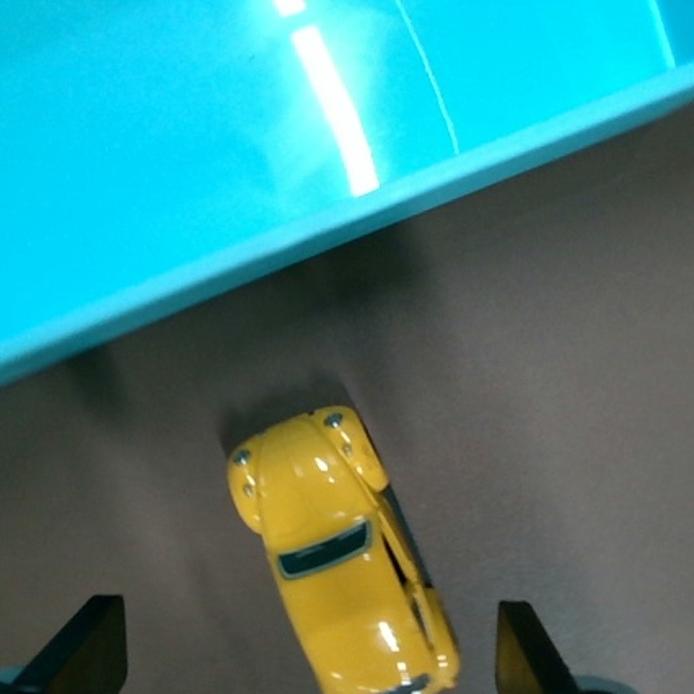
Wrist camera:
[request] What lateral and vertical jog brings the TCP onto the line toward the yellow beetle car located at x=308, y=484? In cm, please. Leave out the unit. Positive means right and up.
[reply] -0.2, 3.5
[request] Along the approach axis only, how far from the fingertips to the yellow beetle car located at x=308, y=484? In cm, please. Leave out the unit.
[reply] 2.3
